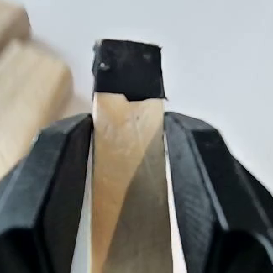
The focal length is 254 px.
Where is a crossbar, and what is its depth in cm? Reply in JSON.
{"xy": [127, 70], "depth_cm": 11.5}
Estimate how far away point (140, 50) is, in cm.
12.2
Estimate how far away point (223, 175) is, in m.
0.063
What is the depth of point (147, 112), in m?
0.105
